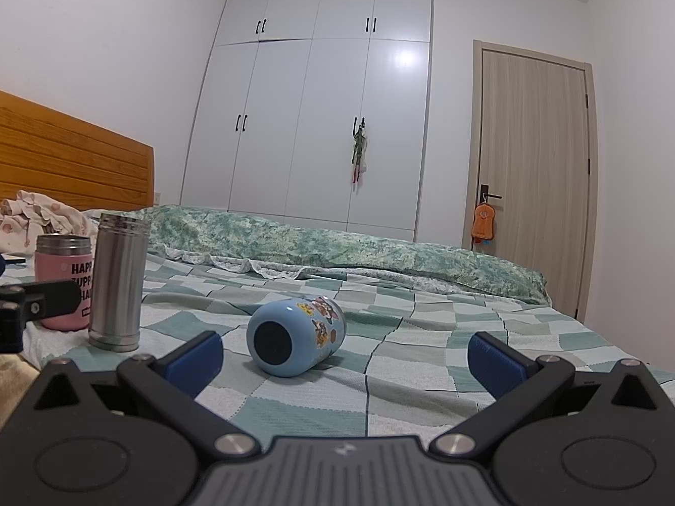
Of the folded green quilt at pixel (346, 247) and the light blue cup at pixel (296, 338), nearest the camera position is the light blue cup.
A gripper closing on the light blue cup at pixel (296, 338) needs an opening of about 3.0 inches.
